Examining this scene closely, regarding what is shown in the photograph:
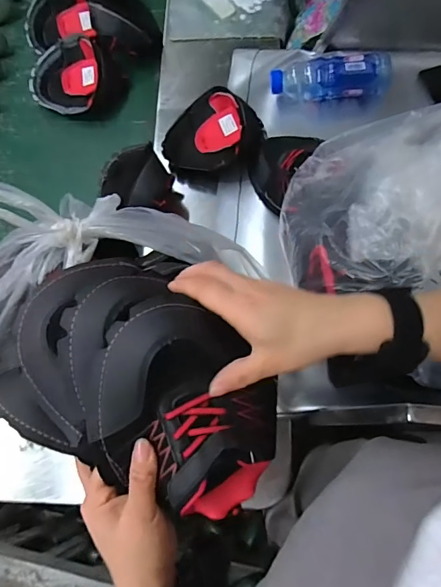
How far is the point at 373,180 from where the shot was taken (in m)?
0.478

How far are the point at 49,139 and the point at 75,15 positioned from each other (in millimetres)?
292

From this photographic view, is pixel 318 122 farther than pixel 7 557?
Yes

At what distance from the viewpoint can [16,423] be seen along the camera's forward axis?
33.5 cm

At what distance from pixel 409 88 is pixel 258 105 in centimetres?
28.7

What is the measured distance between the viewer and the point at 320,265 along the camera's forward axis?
518 millimetres

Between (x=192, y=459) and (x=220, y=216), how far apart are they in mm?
495

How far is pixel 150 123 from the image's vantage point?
0.848 metres

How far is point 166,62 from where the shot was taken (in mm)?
876

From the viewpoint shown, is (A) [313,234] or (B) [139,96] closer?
(A) [313,234]

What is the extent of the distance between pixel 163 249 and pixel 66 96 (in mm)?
613

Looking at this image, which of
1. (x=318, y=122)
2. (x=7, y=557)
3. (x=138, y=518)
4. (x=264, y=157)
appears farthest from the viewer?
(x=318, y=122)

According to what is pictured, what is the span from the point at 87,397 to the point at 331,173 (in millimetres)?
455

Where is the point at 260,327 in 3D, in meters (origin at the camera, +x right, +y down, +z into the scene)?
(0.029, 0.025, 0.312)

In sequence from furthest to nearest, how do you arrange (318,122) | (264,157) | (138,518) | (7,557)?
(318,122), (264,157), (7,557), (138,518)

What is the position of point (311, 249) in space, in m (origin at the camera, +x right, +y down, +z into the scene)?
(0.116, -0.056, 0.535)

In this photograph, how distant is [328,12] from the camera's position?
827 mm

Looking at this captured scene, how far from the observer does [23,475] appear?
2.222 feet

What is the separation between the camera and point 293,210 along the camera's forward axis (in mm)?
594

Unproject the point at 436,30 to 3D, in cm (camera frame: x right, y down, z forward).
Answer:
(41.8, -50.9, 79.9)

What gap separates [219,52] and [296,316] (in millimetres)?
774

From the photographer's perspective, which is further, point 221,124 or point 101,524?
point 221,124

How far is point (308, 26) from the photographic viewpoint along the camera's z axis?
860 mm
